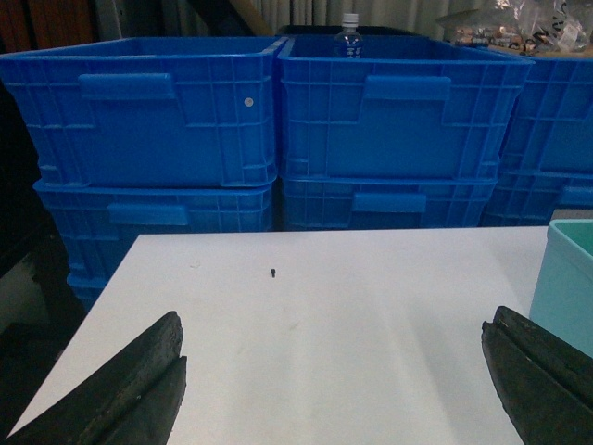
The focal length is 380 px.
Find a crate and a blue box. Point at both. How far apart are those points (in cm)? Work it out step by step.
Crate: pixel (151, 111), depth: about 43.4 cm
Blue box: pixel (316, 204), depth: about 54.4 cm
Gap in the image plane: about 21.9 cm
Depth gap = 54.4 - 43.4 = 11.0 cm
Distance = sqrt(gap in the image plane^2 + depth gap^2) = sqrt(21.9^2 + 11.0^2) = 24.5 cm
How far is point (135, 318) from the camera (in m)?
0.371
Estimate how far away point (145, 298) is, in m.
0.396
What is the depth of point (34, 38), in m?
0.821
